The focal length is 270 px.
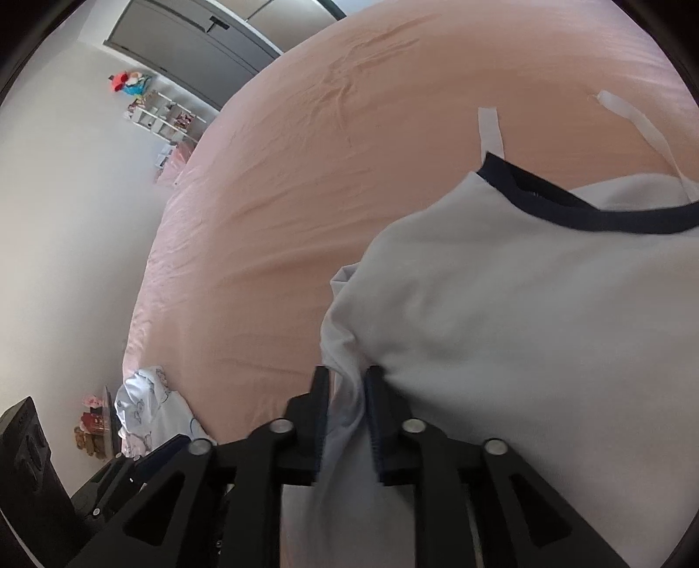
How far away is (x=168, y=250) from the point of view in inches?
21.06

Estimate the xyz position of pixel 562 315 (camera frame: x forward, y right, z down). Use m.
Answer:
(0.088, 0.088, 0.004)

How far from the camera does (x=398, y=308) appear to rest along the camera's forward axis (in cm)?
12.4

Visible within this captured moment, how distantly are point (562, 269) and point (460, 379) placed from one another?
0.067 metres

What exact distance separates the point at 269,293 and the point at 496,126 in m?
0.222

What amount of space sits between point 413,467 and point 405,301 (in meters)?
0.076

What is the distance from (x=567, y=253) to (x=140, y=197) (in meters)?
2.237

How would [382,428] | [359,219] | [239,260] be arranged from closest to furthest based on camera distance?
[382,428] → [359,219] → [239,260]

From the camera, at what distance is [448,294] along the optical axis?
118 mm

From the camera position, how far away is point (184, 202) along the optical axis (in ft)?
1.922

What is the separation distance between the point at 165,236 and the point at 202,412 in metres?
0.597

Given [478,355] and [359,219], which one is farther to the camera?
[359,219]

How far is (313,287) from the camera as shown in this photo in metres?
0.194

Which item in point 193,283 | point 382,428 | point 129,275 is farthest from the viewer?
point 129,275

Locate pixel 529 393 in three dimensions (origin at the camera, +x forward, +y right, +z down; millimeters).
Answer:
(85, 69, 33)

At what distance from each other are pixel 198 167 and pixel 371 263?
78.0cm

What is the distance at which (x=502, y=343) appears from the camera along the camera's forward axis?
0.324 ft

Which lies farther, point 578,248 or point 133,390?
point 133,390

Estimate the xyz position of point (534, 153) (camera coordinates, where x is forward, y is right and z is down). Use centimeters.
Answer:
(11.9, 11.3, -9.4)

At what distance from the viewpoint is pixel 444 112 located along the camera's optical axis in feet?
0.555

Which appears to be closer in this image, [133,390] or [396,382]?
[396,382]

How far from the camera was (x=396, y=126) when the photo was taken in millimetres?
195

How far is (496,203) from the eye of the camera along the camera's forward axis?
0.396 feet
